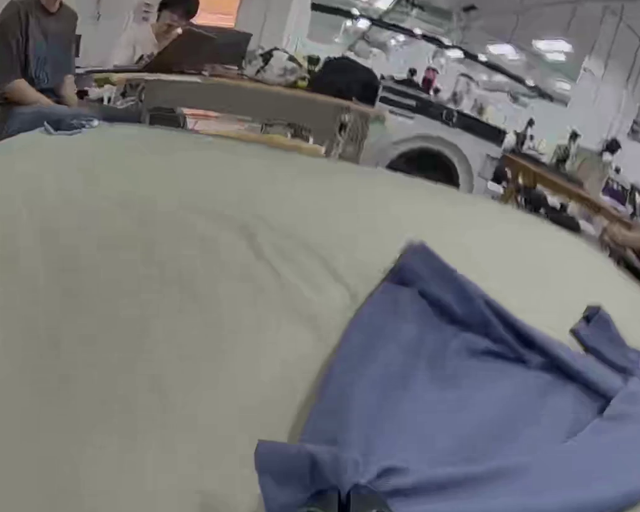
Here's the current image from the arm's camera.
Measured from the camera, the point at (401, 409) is 199 millimetres away.
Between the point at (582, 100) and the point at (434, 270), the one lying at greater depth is the point at (582, 100).
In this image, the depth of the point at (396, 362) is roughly 256 millimetres.
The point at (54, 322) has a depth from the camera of 216 millimetres.
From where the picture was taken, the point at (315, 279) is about 350 millimetres away.
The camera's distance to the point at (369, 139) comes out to 1373 millimetres.
